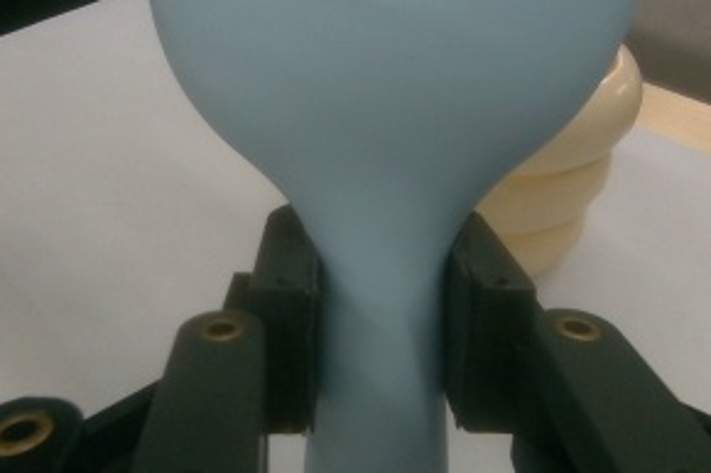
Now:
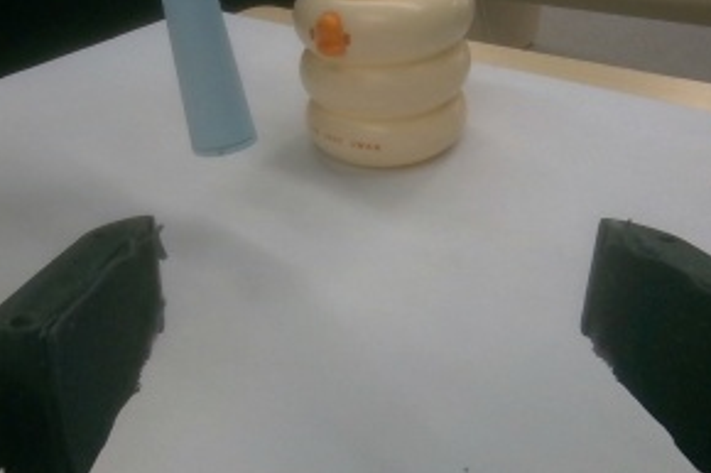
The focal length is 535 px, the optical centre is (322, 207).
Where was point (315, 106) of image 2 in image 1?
hidden
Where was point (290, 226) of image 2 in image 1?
hidden
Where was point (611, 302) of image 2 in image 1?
on the gripper
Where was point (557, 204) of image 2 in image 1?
[709, 374]
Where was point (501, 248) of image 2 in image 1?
hidden
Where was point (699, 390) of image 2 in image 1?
on the gripper
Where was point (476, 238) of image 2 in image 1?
hidden
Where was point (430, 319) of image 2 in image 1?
out of view
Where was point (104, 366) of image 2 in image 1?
on the gripper
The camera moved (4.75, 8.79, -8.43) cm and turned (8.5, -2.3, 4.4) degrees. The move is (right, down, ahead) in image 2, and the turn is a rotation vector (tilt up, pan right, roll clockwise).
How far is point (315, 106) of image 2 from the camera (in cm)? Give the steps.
Same point in image 1: hidden, so can't triangulate
Depth ~ 32.7 cm
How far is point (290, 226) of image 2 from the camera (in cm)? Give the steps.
Same point in image 1: hidden, so can't triangulate
Depth ~ 29.0 cm
